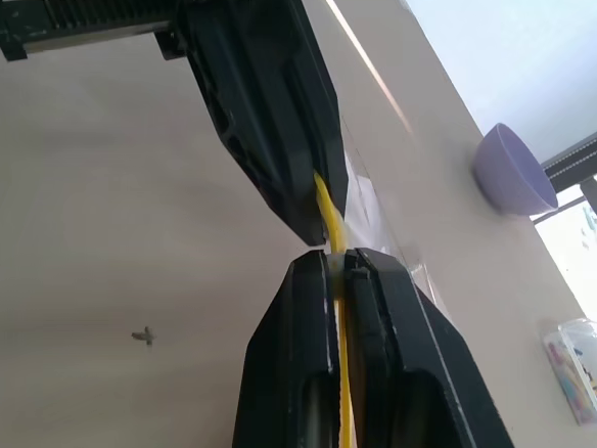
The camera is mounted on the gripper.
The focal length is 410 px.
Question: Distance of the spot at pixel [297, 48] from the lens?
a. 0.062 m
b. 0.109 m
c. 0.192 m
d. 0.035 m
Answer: b

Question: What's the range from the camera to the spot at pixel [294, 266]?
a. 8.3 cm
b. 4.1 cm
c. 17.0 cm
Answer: a

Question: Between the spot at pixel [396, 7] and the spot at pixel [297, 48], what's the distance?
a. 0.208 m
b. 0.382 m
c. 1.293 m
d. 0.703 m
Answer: d

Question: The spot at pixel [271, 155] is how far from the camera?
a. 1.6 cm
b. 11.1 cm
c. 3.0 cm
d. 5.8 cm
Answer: b

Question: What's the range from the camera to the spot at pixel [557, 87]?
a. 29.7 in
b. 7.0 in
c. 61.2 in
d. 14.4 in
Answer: a

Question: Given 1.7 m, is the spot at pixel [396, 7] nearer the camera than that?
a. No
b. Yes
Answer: b

